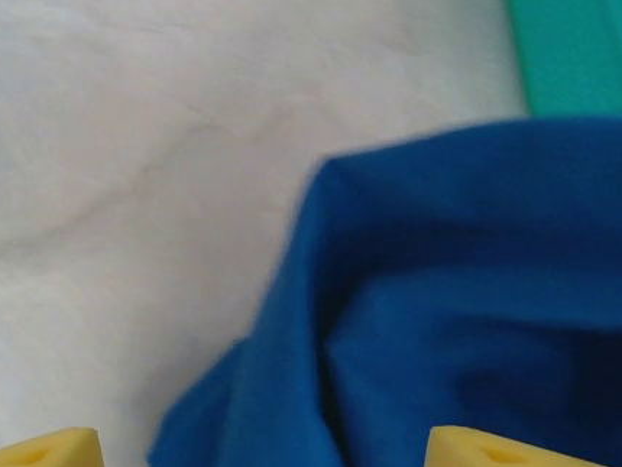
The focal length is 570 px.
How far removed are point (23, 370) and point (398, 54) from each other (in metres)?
0.349

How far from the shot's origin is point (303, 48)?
0.396m

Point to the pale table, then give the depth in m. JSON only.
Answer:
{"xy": [20, 113], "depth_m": 0.276}

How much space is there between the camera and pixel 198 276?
0.979 ft

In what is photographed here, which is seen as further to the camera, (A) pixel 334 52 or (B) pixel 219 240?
(A) pixel 334 52

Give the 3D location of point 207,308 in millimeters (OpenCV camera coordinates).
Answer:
(-55, 40, 295)

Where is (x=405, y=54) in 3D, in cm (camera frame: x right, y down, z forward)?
(7.3, -14.0, 45.4)

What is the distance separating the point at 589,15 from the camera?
0.448 m

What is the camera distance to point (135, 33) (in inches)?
12.90

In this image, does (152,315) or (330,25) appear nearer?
(152,315)

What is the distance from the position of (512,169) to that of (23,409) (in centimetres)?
21.5

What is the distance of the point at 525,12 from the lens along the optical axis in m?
0.527

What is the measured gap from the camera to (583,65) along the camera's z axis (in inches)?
17.84

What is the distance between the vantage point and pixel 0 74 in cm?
27.7

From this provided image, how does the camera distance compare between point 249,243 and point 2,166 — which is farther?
point 249,243

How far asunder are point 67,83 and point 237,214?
0.383 feet

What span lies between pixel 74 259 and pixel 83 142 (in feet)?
0.212

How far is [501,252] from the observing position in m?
0.164
